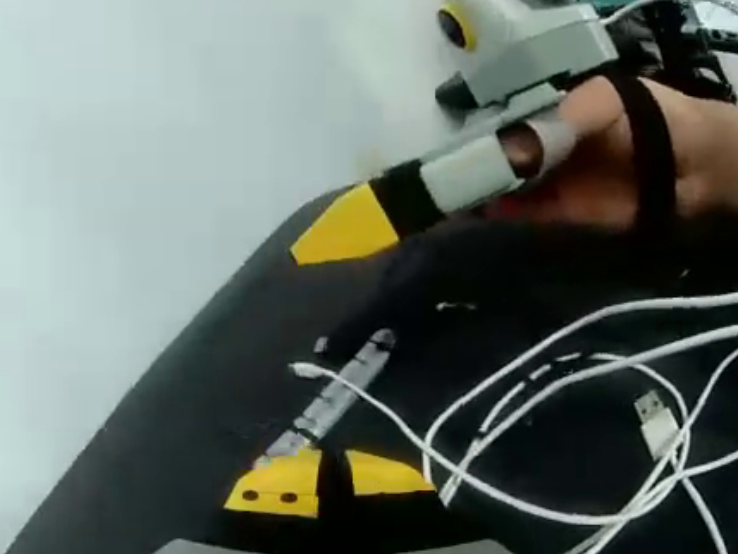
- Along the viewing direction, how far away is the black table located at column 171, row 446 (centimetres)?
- 24.3 centimetres
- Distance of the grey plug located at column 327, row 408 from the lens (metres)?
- 0.203 metres
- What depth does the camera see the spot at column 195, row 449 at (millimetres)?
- 229 millimetres
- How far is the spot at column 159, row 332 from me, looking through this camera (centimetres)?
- 40.5 centimetres
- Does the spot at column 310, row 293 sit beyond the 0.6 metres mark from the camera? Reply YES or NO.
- NO
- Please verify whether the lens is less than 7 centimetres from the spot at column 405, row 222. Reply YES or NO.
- NO
